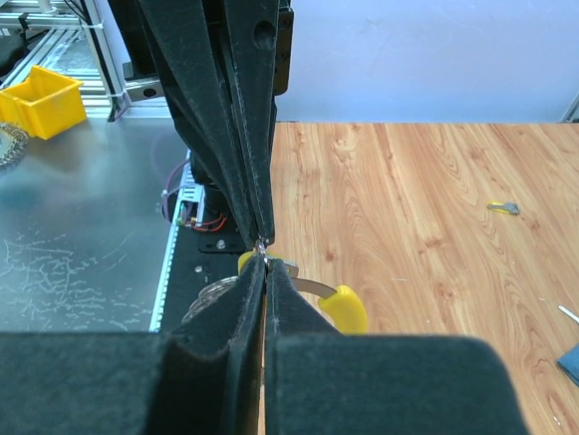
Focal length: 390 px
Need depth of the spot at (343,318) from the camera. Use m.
0.191 metres
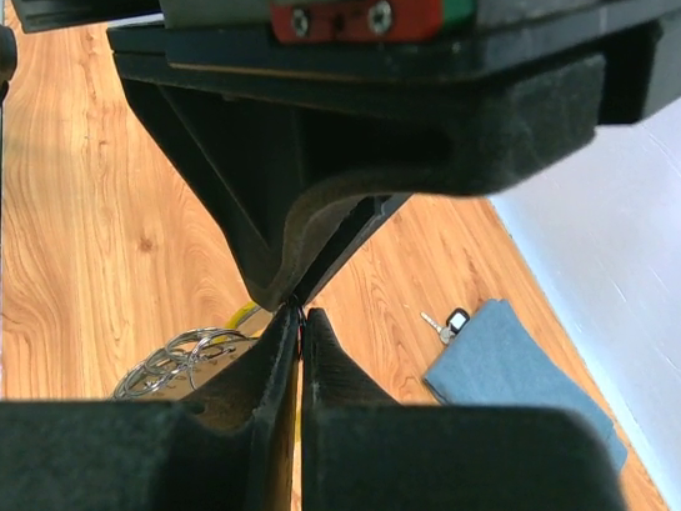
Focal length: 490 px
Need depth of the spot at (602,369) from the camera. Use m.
0.715 metres
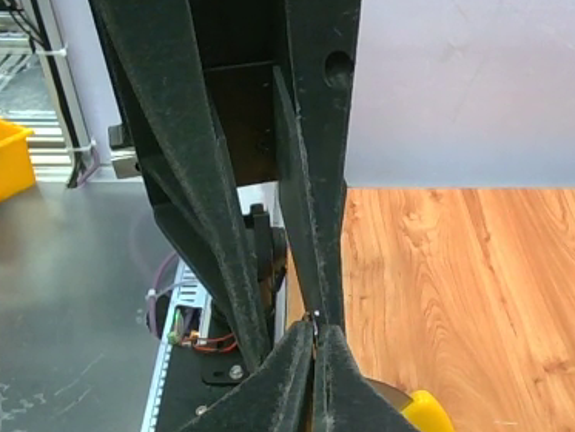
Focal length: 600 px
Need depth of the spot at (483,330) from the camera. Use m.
0.638 metres
